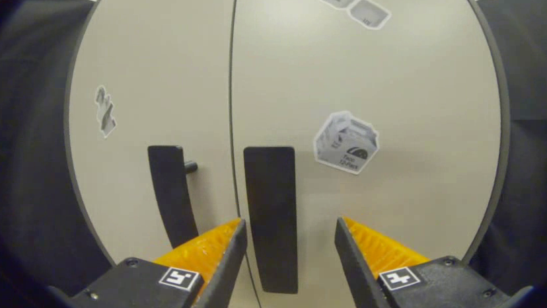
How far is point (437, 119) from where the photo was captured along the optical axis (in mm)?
129

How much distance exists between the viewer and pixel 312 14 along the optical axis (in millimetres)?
132

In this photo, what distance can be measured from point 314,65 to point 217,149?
104 millimetres

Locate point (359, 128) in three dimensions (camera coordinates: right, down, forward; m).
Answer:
(0.061, -0.020, 0.142)

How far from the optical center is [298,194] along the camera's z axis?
15.7cm

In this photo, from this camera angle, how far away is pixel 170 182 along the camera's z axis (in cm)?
13.8

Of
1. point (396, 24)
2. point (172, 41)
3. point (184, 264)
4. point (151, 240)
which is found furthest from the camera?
point (151, 240)

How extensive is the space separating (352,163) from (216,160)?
0.343 ft

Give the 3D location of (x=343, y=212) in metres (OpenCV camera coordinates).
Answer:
(0.054, 0.053, 0.155)

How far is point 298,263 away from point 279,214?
7.5 centimetres

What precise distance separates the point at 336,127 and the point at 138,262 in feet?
0.494

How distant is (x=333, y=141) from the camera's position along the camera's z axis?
0.146 m

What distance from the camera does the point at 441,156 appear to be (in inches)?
5.25

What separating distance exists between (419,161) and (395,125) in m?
0.040

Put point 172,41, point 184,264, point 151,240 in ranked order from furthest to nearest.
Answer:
point 151,240 → point 172,41 → point 184,264

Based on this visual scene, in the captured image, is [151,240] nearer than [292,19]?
No

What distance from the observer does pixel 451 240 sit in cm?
14.4

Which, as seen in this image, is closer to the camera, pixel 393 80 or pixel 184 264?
pixel 184 264

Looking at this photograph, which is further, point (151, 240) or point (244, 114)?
point (151, 240)

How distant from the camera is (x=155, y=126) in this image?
6.56 inches

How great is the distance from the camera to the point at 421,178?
140mm

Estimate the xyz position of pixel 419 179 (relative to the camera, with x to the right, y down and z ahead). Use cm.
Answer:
(11.7, 2.6, 14.0)
